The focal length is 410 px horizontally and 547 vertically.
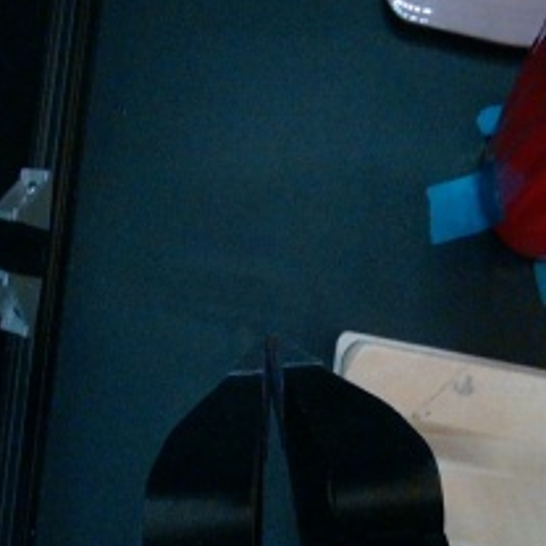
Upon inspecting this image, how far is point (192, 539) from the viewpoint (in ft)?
0.223

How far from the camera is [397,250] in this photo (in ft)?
0.735

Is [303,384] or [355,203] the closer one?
[303,384]

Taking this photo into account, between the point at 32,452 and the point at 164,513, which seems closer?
the point at 164,513

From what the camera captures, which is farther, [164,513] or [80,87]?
[80,87]

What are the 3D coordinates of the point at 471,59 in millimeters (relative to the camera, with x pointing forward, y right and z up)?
(226, 107, 87)

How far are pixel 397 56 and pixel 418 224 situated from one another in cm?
7.1

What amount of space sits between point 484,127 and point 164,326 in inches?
7.70

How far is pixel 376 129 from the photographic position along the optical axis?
23.0 cm

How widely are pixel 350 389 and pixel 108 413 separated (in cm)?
18.8

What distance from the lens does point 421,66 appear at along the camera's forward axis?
229 mm

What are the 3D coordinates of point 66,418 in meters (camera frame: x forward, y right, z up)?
(0.243, -0.126, -0.067)

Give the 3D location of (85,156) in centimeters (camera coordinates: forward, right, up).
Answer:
(25.3, -11.7, 5.4)

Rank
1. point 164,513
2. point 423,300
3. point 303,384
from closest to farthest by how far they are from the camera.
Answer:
point 164,513 → point 303,384 → point 423,300

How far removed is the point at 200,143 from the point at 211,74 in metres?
0.031

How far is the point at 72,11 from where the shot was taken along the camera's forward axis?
24.3cm

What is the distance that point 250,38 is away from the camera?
0.801 feet

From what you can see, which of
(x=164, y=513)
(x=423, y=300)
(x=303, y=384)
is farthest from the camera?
(x=423, y=300)

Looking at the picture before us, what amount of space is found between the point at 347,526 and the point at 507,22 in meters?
0.233

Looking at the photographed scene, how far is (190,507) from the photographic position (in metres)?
0.069

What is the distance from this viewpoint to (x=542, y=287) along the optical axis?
0.213 metres

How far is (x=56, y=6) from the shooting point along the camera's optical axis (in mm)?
241

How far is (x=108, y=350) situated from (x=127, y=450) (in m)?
0.046
